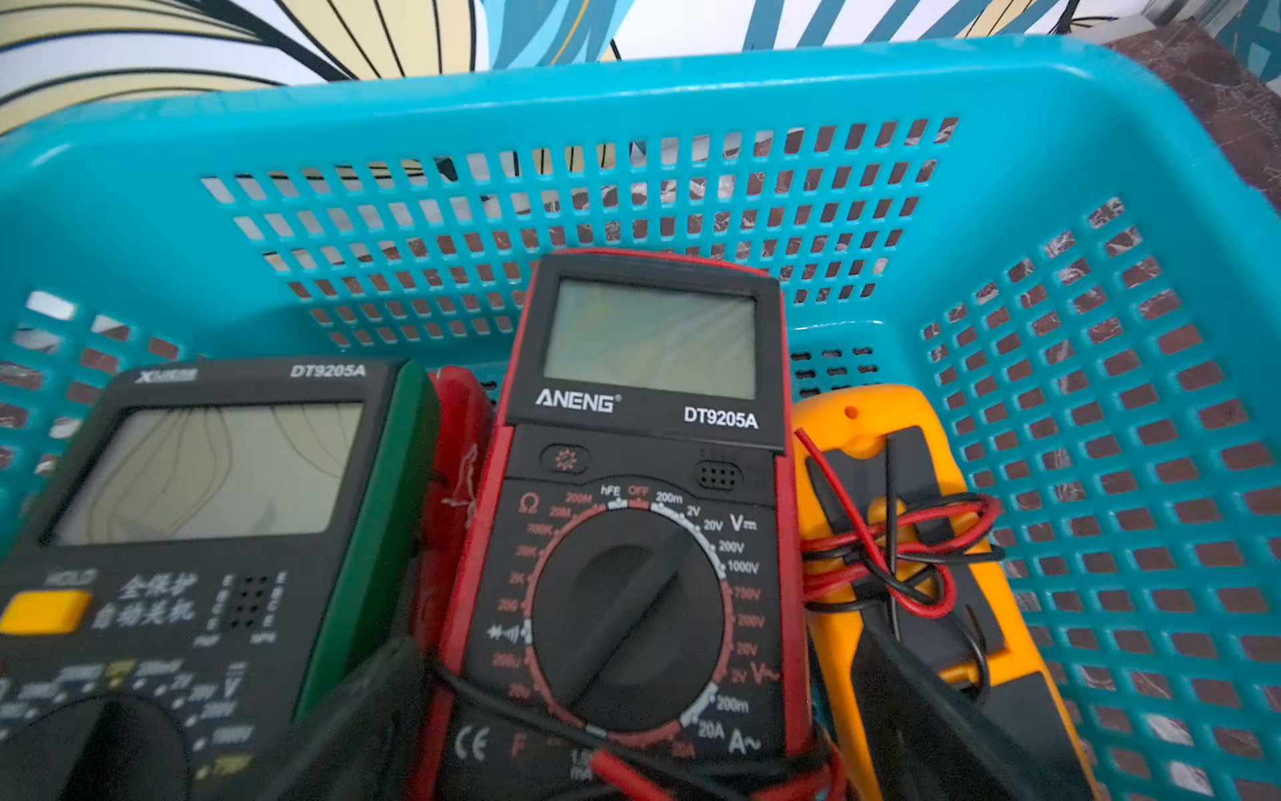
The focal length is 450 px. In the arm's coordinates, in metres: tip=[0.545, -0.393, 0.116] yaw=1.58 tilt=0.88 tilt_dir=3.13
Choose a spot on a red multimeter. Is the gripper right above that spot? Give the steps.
Red multimeter: at (644, 444)
Spot straight below the gripper: (639, 650)
Offset right in the picture ≈ 0.001 m
Offset up in the picture ≈ 0.046 m
Picture right, in the arm's axes = (cos(yaw), sin(yaw)) = (cos(1.58), sin(1.58)) = (-0.009, 1.000)
Picture up, in the arm's axes = (-sin(yaw), cos(yaw)) = (-1.000, -0.009)
Move = offset right × picture right + offset up × picture up = 0.001 × (-0.009, 1.000) + 0.046 × (-1.000, -0.009) = (-0.046, 0.001) m
Goal = tip + move = (0.545, -0.393) + (-0.046, 0.001) = (0.499, -0.392) m
Length of the move = √((-0.046)² + 0.001²) = 0.046 m
Lined up (within 0.02 m)? 0.046 ≥ 0.02, so no
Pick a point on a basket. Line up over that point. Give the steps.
Basket: at (486, 97)
Spot straight below the gripper: (639, 650)
Offset right in the picture ≈ -0.047 m
Offset up in the picture ≈ 0.138 m
Picture right, in the arm's axes = (cos(yaw), sin(yaw)) = (cos(1.58), sin(1.58)) = (-0.009, 1.000)
Picture up, in the arm's axes = (-sin(yaw), cos(yaw)) = (-1.000, -0.009)
Move = offset right × picture right + offset up × picture up = -0.047 × (-0.009, 1.000) + 0.138 × (-1.000, -0.009) = (-0.138, -0.048) m
Goal = tip + move = (0.545, -0.393) + (-0.138, -0.048) = (0.407, -0.441) m
Length of the move = √((-0.138)² + (-0.048)²) = 0.146 m
Lined up already (within 0.02 m)? 0.146 ≥ 0.02, so no
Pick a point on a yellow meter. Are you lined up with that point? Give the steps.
Yellow meter: at (901, 478)
Spot straight below the gripper: (639, 650)
Offset right in the picture ≈ 0.091 m
Offset up in the picture ≈ 0.047 m
Picture right, in the arm's axes = (cos(yaw), sin(yaw)) = (cos(1.58), sin(1.58)) = (-0.009, 1.000)
Picture up, in the arm's axes = (-sin(yaw), cos(yaw)) = (-1.000, -0.009)
Move = offset right × picture right + offset up × picture up = 0.091 × (-0.009, 1.000) + 0.047 × (-1.000, -0.009) = (-0.048, 0.091) m
Goal = tip + move = (0.545, -0.393) + (-0.048, 0.091) = (0.497, -0.302) m
Length of the move = √((-0.048)² + 0.091²) = 0.103 m
Lined up (within 0.02 m)? 0.103 ≥ 0.02, so no
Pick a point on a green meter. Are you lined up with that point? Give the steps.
Green meter: at (207, 486)
Spot straight below the gripper: (639, 650)
Offset right in the picture ≈ -0.107 m
Offset up in the picture ≈ 0.034 m
Picture right, in the arm's axes = (cos(yaw), sin(yaw)) = (cos(1.58), sin(1.58)) = (-0.009, 1.000)
Picture up, in the arm's axes = (-sin(yaw), cos(yaw)) = (-1.000, -0.009)
Move = offset right × picture right + offset up × picture up = -0.107 × (-0.009, 1.000) + 0.034 × (-1.000, -0.009) = (-0.033, -0.107) m
Goal = tip + move = (0.545, -0.393) + (-0.033, -0.107) = (0.512, -0.500) m
Length of the move = √((-0.033)² + (-0.107)²) = 0.112 m
Lined up (within 0.02 m)? 0.112 ≥ 0.02, so no
